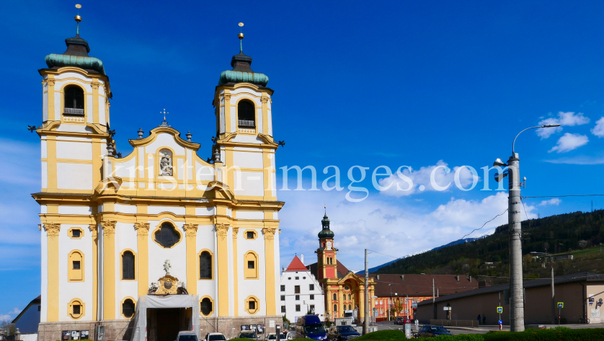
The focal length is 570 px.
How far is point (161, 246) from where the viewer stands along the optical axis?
44.7m

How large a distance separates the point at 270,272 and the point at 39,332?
57.4 ft

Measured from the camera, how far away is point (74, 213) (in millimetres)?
43393

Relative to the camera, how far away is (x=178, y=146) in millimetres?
47076

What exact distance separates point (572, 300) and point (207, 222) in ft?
105

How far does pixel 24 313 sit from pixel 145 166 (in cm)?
3323

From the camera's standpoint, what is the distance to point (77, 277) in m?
42.4

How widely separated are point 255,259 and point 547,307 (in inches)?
1091

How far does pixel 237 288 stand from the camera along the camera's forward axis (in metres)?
45.5

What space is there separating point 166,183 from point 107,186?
4.71 meters

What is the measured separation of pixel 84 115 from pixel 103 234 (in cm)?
977

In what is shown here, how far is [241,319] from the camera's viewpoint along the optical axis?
44601 mm

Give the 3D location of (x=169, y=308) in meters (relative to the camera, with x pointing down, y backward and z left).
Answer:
(10.90, -44.72, 10.41)

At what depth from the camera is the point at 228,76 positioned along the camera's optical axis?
4982cm

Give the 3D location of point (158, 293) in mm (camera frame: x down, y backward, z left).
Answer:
(9305, -42903, 10799)

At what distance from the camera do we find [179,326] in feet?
146

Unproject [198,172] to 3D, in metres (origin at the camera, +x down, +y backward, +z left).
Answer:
(0.18, -46.96, 8.52)

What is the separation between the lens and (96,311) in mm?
42066
